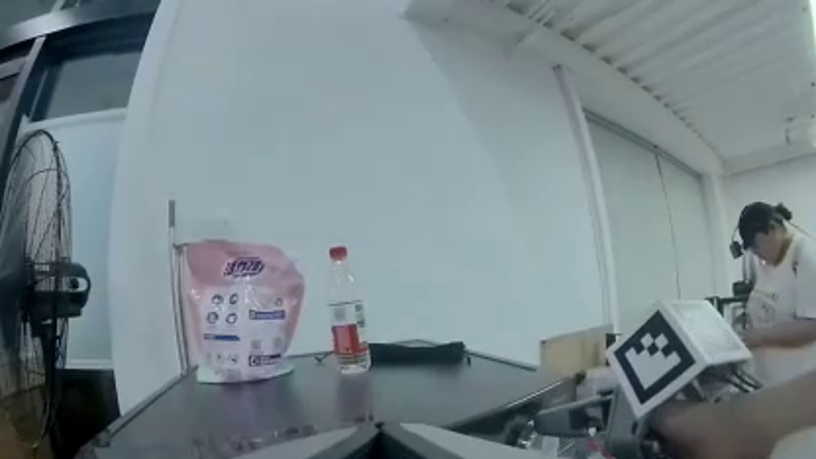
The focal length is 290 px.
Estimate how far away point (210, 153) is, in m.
0.920
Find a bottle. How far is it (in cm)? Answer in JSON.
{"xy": [346, 310], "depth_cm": 49.9}
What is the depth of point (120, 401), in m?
0.745
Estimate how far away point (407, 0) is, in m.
1.172
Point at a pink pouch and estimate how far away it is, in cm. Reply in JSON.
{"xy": [242, 314], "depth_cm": 48.6}
